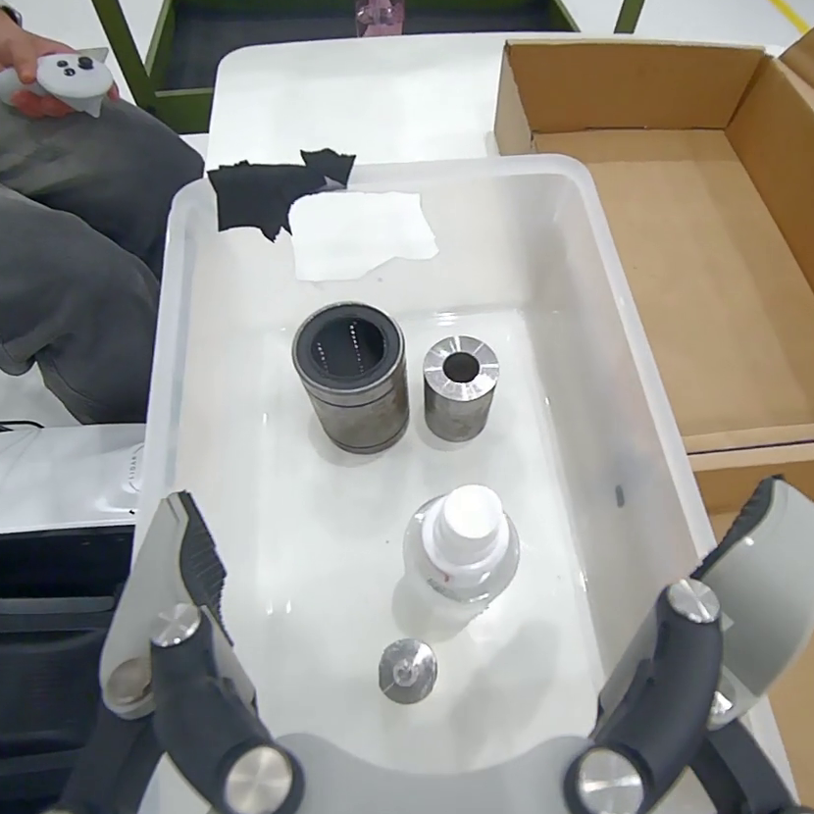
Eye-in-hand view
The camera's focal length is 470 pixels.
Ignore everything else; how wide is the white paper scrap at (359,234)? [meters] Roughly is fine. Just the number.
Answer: 0.05
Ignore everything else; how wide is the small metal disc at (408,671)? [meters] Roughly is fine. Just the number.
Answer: 0.02
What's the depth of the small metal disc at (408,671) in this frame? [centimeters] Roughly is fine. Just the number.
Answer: 18
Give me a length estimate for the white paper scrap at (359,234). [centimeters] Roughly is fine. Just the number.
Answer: 7
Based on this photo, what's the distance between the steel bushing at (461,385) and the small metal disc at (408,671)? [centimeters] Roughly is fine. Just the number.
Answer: 13
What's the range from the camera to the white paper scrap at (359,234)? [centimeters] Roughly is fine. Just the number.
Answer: 25
